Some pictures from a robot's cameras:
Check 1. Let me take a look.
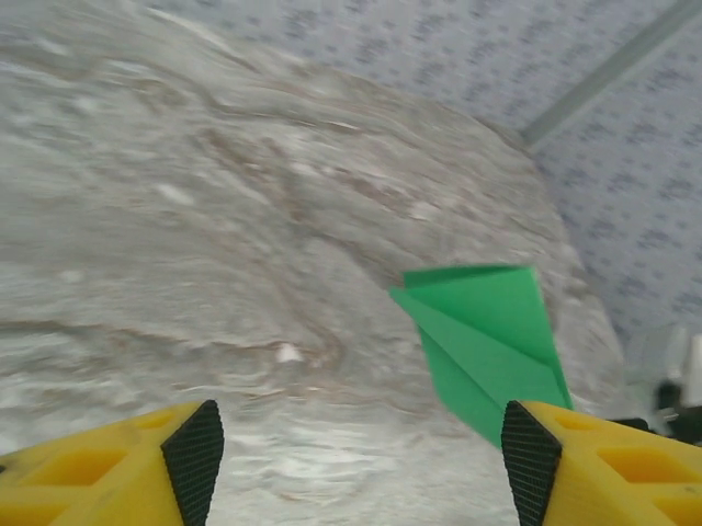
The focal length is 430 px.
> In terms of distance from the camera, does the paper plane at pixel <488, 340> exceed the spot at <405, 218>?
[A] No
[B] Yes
A
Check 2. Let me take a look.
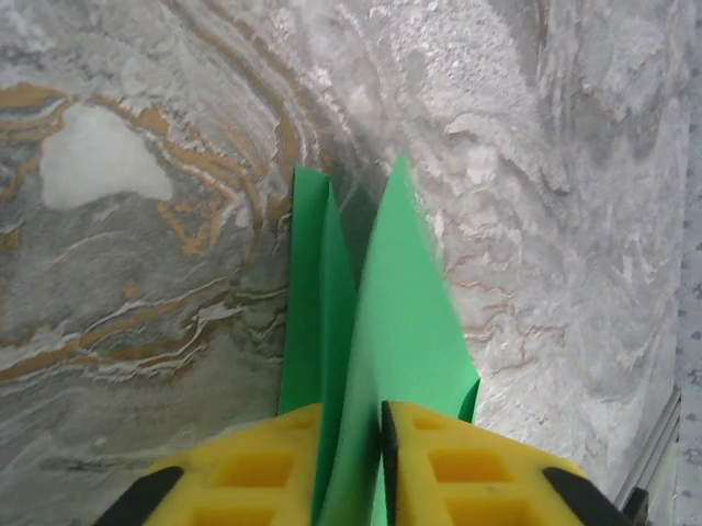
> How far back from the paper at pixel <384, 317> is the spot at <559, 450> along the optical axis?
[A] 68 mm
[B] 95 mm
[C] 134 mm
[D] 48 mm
C
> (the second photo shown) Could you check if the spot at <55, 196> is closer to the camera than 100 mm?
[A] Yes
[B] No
A
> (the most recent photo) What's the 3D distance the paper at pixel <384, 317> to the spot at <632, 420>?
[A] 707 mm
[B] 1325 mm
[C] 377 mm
C
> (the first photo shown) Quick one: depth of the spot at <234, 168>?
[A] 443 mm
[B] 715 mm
A
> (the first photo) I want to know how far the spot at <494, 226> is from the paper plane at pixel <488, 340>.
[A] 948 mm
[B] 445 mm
B
